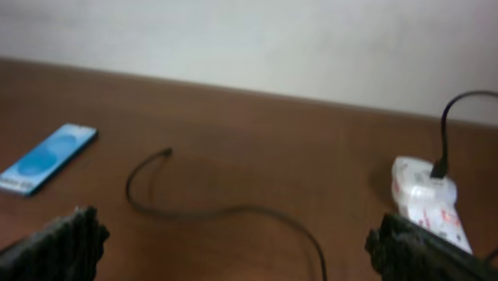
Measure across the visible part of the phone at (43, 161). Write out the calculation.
Real span ≈ 15.8 cm
Edge pixels: (8, 190), (87, 127)
Span in pixels = √((87 - 8)² + (190 - 127)²) = 101 px
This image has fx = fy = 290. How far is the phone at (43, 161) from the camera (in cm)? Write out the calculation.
Depth = focal length · real span / span in pixels = 290 · 15.8 / 101 = 45.4 cm
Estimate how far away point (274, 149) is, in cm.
51.3
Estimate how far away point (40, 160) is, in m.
0.468
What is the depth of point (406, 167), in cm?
39.4
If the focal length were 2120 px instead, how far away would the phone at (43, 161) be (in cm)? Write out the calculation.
Depth = focal length · real span / span in pixels = 2120 · 15.8 / 101 = 331.6 cm
